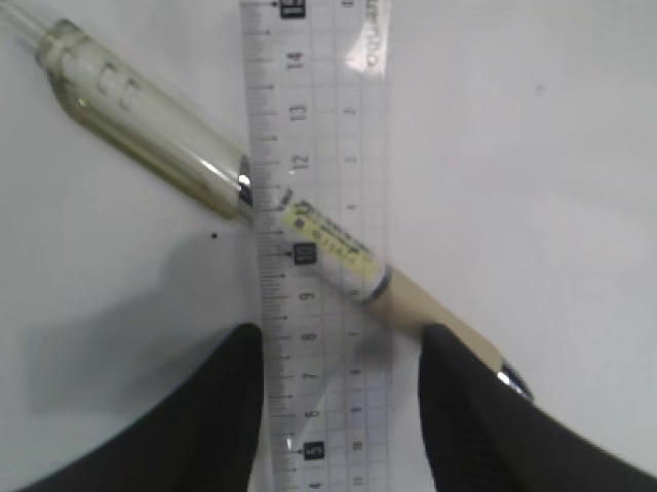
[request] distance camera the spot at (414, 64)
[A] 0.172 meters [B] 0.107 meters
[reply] B
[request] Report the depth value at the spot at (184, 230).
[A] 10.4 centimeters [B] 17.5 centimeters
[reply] A
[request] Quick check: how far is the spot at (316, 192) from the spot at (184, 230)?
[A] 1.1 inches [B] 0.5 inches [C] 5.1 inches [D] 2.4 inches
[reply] A
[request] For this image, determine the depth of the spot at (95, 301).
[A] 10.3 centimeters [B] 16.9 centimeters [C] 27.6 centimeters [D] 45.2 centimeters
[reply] A
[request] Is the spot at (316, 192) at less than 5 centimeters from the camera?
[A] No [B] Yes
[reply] A
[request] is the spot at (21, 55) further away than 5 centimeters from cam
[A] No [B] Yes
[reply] B
